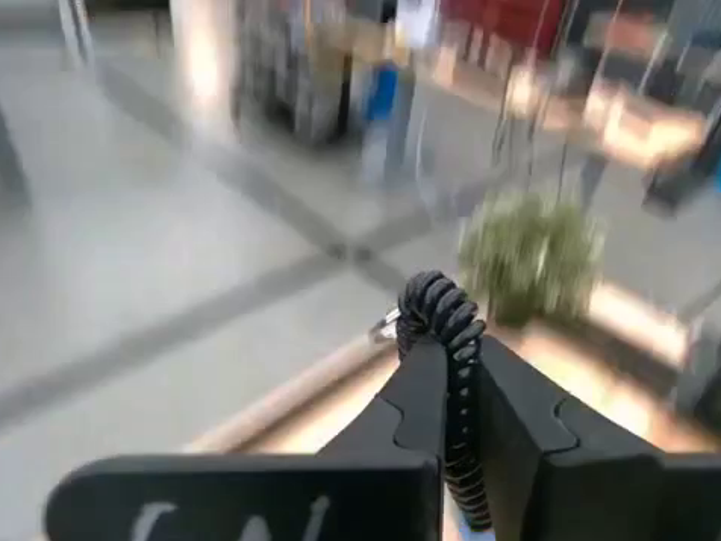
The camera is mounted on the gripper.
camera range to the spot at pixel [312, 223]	264.5cm.
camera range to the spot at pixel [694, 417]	60.6cm.
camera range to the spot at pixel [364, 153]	346.2cm.
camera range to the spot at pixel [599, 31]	429.6cm.
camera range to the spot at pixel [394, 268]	236.7cm.
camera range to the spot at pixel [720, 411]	58.6cm.
